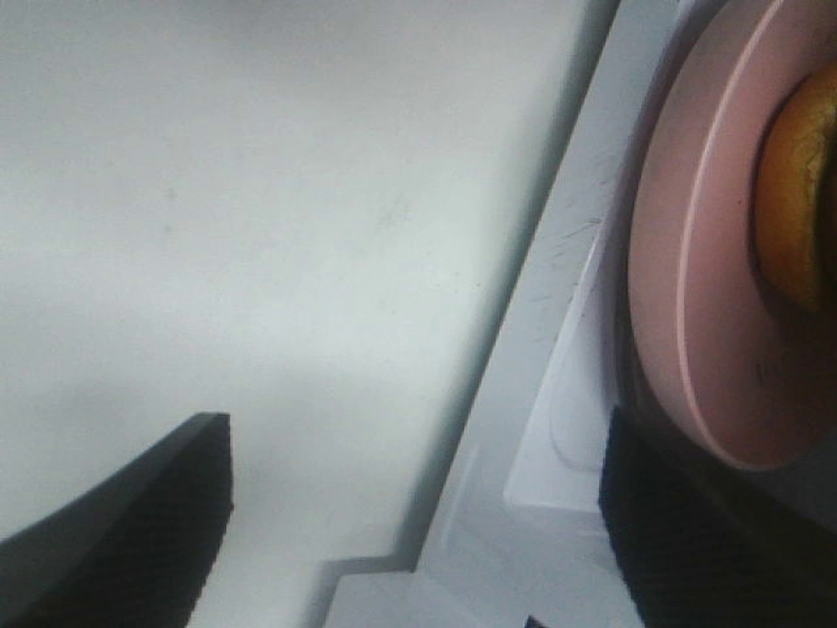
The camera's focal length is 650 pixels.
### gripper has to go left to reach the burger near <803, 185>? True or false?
False.

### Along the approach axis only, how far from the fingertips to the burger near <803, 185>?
6.0 in.

